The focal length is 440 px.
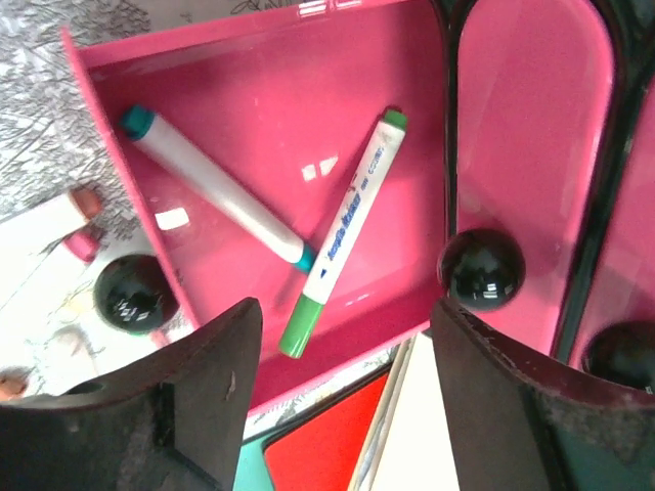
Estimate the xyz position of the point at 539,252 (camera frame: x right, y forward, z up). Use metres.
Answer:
(0.071, 0.145, -0.002)

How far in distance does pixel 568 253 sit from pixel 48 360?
20.5cm

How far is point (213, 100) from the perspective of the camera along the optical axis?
0.165 metres

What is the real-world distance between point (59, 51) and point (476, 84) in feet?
0.429

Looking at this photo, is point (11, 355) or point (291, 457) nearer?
point (11, 355)

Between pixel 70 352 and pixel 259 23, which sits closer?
pixel 259 23

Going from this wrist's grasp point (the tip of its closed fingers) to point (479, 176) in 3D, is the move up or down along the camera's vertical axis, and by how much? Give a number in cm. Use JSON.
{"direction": "up", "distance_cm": 4.4}

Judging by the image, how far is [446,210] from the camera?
0.180m

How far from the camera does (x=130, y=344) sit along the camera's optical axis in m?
0.204

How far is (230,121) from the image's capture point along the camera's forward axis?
17.1cm

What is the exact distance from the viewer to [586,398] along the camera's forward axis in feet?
0.202

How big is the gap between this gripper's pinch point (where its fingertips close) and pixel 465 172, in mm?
65

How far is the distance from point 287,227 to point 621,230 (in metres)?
0.128

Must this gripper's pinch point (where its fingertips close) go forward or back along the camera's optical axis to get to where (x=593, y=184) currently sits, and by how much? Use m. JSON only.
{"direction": "back", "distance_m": 0.031}

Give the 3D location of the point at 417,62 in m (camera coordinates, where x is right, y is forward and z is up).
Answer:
(0.040, 0.194, 0.080)

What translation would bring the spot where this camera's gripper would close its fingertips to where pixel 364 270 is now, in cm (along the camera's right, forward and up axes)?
(1.5, 9.6, 0.6)

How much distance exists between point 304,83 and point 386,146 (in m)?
0.044

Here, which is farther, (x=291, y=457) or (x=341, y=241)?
(x=291, y=457)

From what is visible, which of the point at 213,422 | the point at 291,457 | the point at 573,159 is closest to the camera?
the point at 213,422

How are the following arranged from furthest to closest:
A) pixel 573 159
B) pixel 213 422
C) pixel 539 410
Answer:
pixel 573 159
pixel 213 422
pixel 539 410

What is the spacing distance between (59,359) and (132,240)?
0.057m

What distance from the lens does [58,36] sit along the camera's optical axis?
13.9 cm

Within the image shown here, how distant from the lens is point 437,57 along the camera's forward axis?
0.196m

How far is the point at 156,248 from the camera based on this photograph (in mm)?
137

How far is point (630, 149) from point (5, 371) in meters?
0.230

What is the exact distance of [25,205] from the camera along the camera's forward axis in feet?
0.515

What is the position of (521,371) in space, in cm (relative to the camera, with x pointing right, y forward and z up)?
(3.6, 8.0, -2.3)
